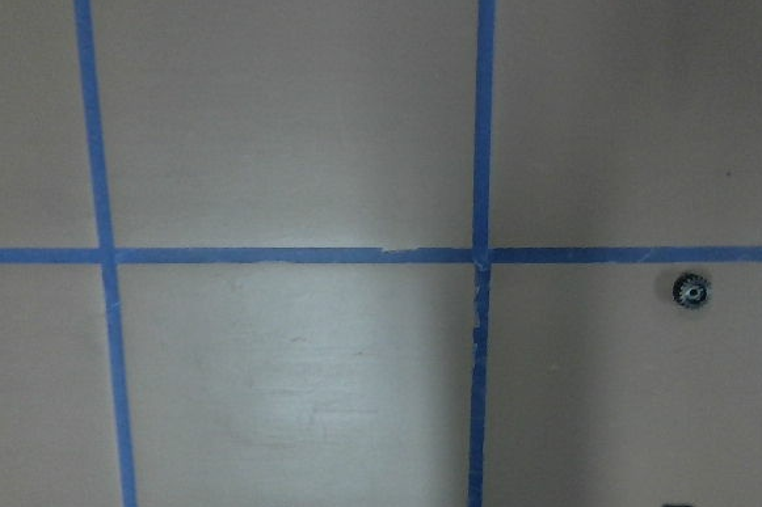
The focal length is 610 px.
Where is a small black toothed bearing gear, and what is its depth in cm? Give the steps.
Pixel: (691, 288)
Opposite edges: (673, 290), (710, 290)
Size in pixels = 710 - 673 = 37 px
Actual size ≈ 2.3 cm
Depth = focal length × actual size / size in pixels = 610 × 2.3 / 37 = 37.9 cm
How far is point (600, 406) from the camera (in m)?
0.41
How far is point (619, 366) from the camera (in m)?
0.40
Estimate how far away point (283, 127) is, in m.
0.37
